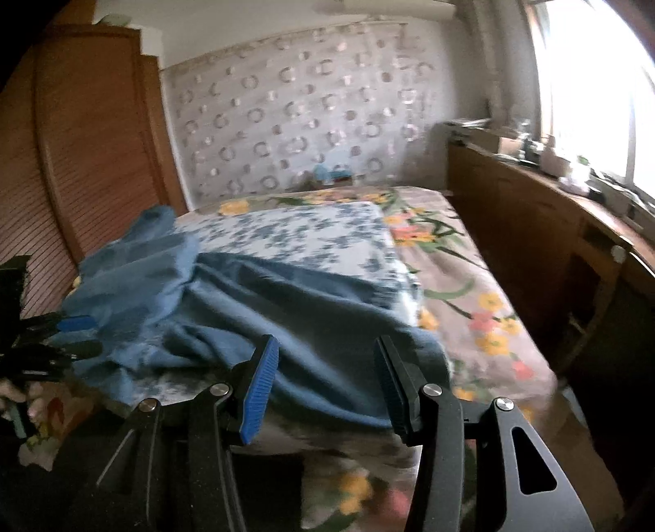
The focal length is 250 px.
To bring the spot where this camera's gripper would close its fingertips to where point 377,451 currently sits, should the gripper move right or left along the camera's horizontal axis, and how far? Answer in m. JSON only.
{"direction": "right", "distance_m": 0.035}

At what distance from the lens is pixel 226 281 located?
29.4cm

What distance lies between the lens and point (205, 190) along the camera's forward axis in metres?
2.131

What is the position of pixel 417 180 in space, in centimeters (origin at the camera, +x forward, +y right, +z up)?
(193.1, 75.5, 81.2)

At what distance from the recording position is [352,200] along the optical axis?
126.8 cm

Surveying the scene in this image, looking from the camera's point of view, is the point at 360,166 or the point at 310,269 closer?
the point at 310,269

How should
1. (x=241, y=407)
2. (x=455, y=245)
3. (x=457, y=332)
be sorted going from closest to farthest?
1. (x=241, y=407)
2. (x=457, y=332)
3. (x=455, y=245)

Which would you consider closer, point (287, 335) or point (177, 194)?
point (287, 335)

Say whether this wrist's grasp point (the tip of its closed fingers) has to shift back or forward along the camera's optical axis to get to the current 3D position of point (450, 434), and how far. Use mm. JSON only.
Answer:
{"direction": "back", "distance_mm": 76}

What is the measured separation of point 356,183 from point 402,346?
2038mm

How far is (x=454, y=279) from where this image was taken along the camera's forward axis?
0.639m

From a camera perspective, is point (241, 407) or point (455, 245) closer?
point (241, 407)

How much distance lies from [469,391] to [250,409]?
1.486 ft

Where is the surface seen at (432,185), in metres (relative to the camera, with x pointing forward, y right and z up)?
(1.937, 0.895, 0.788)

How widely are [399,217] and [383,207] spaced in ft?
0.462

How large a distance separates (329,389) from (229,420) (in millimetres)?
111

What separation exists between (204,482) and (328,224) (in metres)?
0.419

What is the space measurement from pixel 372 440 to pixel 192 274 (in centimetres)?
30.5

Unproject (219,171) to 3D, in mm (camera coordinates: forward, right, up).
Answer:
(2022, -958, 959)

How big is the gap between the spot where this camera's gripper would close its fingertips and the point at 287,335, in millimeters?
89

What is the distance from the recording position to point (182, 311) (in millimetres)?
265

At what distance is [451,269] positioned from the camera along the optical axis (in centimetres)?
67.6

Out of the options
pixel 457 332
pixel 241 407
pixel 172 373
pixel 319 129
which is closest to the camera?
pixel 241 407

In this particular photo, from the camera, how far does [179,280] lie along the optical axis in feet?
0.970

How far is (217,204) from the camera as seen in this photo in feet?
4.699

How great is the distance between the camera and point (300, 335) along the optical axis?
0.210 m

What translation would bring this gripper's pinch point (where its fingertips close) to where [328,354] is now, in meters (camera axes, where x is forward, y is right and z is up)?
(0.059, 0.001, -0.020)
